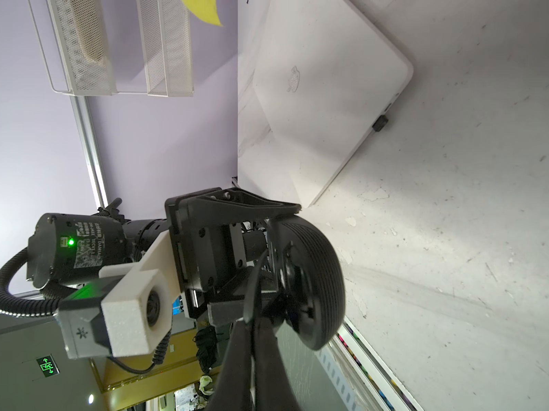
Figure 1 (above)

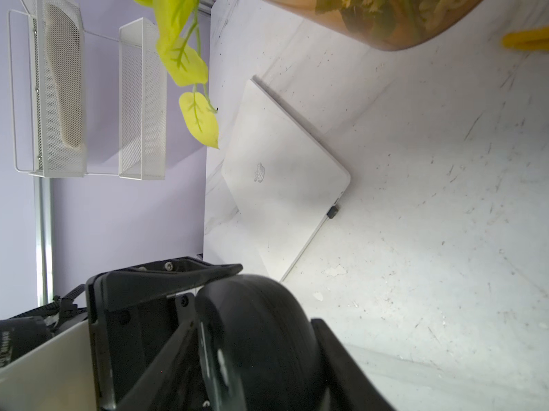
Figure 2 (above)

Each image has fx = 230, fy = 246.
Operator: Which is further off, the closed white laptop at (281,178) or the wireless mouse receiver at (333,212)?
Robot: the closed white laptop
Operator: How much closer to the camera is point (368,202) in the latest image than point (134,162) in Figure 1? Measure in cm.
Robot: 34.8 cm
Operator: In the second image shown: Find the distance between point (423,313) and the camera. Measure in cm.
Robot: 22.7 cm
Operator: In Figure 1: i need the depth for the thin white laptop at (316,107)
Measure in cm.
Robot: 31.5 cm
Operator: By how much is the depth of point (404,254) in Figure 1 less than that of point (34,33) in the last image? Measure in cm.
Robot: 18.0 cm
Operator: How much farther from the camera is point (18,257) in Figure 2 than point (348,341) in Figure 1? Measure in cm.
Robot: 14.4 cm
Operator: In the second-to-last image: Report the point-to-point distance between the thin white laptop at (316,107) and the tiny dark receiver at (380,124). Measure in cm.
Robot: 10.4 cm
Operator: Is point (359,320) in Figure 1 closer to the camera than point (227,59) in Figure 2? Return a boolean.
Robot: true
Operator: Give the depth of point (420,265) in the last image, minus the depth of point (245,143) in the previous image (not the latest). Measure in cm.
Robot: -39.1 cm
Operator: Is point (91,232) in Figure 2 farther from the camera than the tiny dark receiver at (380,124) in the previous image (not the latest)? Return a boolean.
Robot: true
